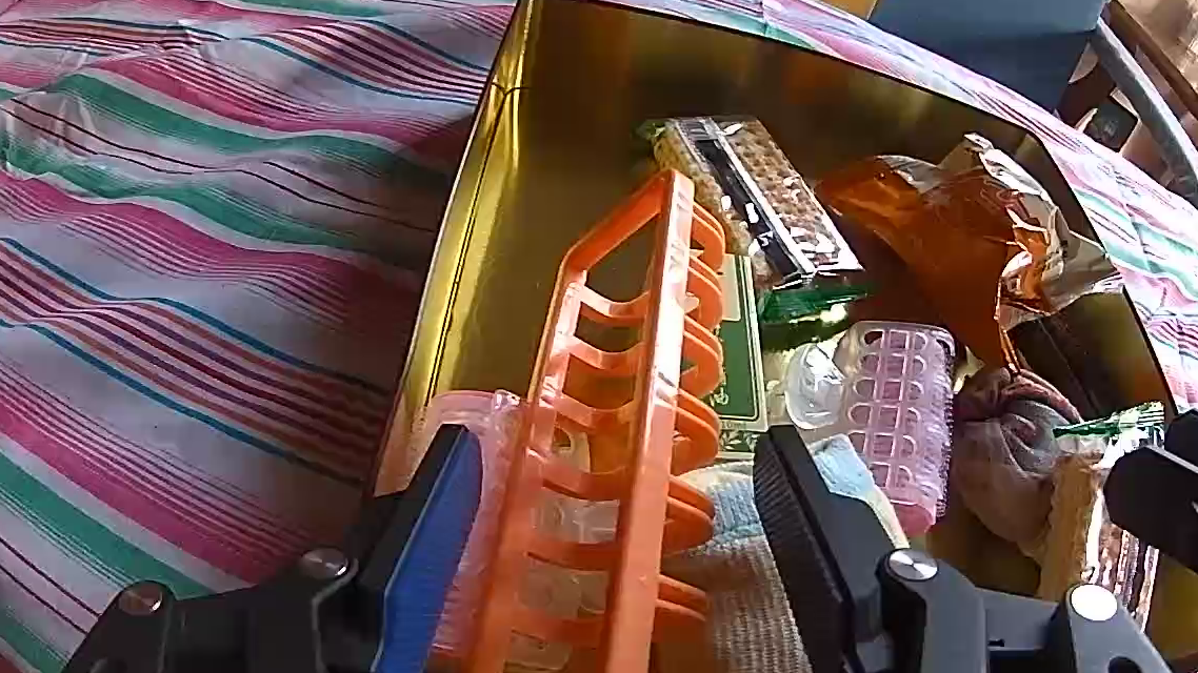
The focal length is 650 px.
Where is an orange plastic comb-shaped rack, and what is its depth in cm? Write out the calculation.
Position in the image: (585, 431)
Edges: (514, 454), (708, 501)
Apparent size = √((708 − 514)² + (501 − 454)²) = 200 px
True size ≈ 3.8 cm
Depth = focal length × true size ÷ apparent size = 650 × 3.8 ÷ 200 = 12.3 cm
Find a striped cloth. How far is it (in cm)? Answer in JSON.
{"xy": [123, 161], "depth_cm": 21.8}
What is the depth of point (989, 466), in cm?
16.9
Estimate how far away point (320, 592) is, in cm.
6.8
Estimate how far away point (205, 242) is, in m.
0.20
